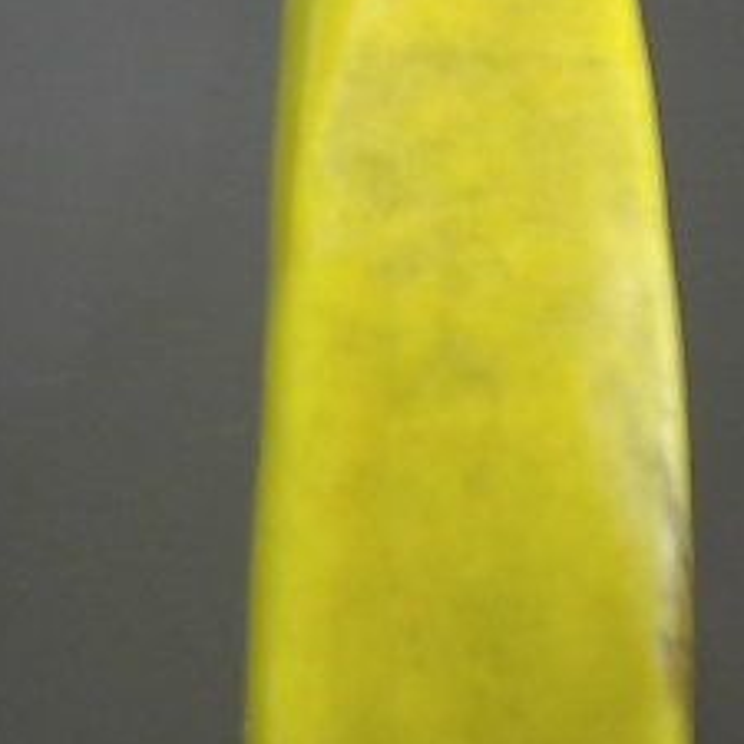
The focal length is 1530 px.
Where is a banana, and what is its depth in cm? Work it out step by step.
Location: (471, 689)
Endpoints: (269, 342), (679, 342)
Apparent size = 679 − 269 = 410 px
Physical size ≈ 3.2 cm
Depth = focal length × physical size ÷ apparent size = 1530 × 3.2 ÷ 410 = 11.9 cm
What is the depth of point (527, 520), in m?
0.112
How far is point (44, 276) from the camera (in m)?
0.537
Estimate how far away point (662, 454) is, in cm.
11.4
